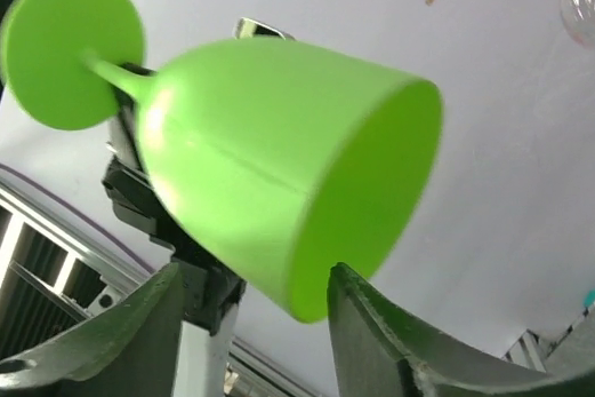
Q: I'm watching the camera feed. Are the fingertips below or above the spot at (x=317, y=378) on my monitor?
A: above
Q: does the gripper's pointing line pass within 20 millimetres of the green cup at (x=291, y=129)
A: no
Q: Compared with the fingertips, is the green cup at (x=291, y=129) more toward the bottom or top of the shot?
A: top
